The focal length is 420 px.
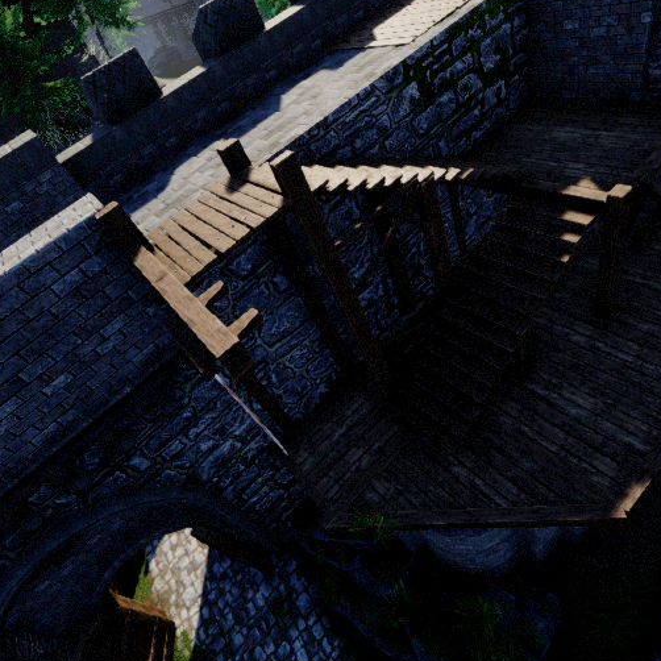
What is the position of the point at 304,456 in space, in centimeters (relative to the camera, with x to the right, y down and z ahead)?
(-65, 301, 1017)

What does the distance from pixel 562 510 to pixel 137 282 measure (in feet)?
26.9

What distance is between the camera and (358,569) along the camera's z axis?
1091 cm

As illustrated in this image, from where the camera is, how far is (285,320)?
29.8 ft

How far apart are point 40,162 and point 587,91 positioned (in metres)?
11.9

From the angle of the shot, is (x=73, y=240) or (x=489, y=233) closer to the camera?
(x=73, y=240)

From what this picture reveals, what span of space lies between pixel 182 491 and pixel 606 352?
967 centimetres

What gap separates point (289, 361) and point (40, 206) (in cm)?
599

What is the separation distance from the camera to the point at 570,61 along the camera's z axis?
9.64 m

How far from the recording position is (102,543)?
32.5ft

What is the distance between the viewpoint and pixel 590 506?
25.0ft

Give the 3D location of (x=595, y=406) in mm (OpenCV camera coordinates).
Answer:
(5265, 1503, 8683)

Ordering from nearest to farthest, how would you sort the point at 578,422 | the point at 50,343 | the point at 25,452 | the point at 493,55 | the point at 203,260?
the point at 203,260
the point at 50,343
the point at 25,452
the point at 578,422
the point at 493,55

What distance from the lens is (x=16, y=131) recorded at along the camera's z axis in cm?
2333

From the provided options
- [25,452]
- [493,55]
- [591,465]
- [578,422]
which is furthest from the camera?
[493,55]

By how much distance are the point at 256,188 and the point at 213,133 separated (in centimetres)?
416

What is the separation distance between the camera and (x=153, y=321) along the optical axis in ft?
22.2

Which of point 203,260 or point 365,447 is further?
point 365,447

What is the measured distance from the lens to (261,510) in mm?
11513

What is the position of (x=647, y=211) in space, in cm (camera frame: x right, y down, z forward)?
(787, -299, 1078)

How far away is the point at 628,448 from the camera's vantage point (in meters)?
8.02

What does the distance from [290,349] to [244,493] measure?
162 inches

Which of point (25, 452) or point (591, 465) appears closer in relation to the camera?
point (25, 452)
